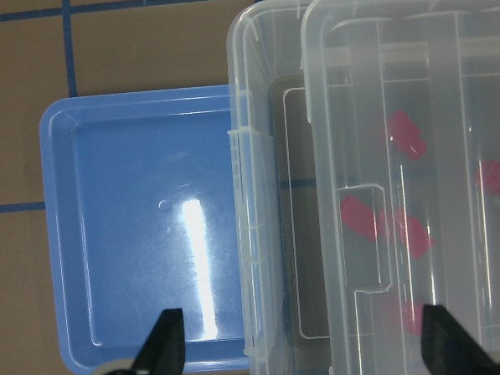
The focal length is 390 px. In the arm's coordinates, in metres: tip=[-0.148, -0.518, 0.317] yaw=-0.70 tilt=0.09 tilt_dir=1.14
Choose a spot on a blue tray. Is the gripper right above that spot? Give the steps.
Blue tray: at (138, 177)
Spot straight below the gripper: (286, 216)
Offset right in the picture ≈ -0.184 m
Offset up in the picture ≈ 0.049 m
Picture right, in the arm's axes = (cos(yaw), sin(yaw)) = (cos(-0.70), sin(-0.70)) = (0.765, -0.644)
Picture up, in the arm's axes = (-sin(yaw), cos(yaw)) = (0.644, 0.765)
Move = offset right * picture right + offset up * picture up = -0.184 * (0.765, -0.644) + 0.049 * (0.644, 0.765) = (-0.109, 0.156) m
New position = tip + move = (-0.148, -0.518) + (-0.109, 0.156) = (-0.257, -0.362) m
Length of the move = sqrt((-0.109)^2 + 0.156^2) = 0.190 m
Lined up (within 0.02 m)? 0.190 >= 0.02, so no
